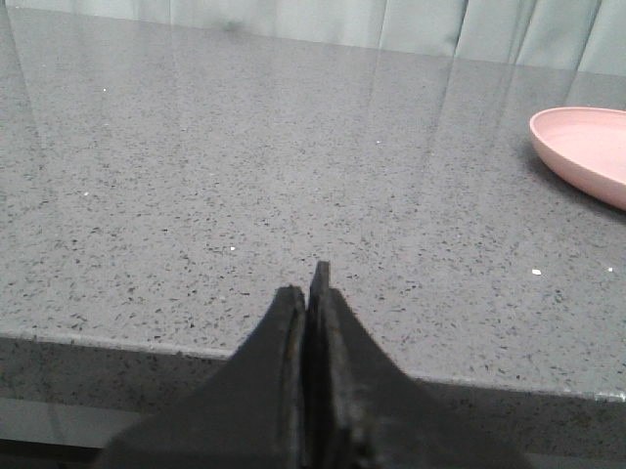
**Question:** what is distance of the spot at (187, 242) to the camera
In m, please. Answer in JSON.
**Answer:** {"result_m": 0.246}

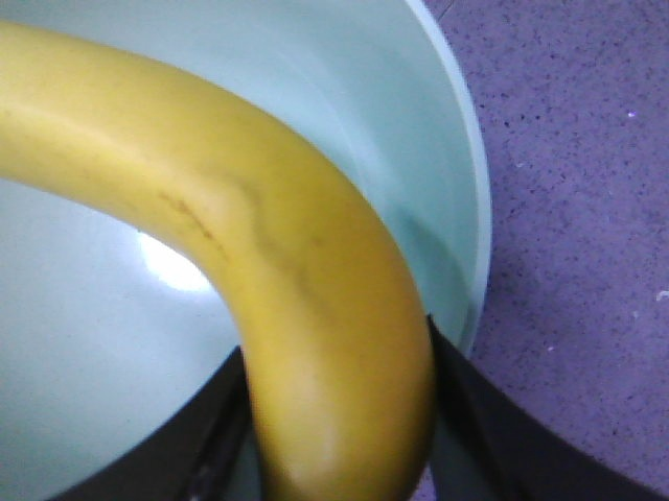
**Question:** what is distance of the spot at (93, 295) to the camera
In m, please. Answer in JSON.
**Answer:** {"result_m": 0.210}

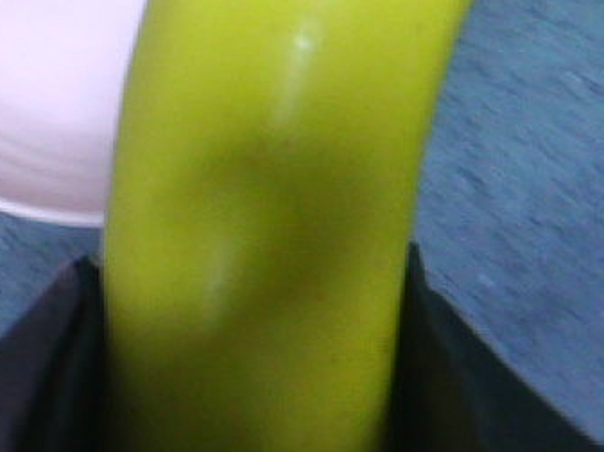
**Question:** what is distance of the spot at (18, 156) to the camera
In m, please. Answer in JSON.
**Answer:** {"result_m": 0.256}

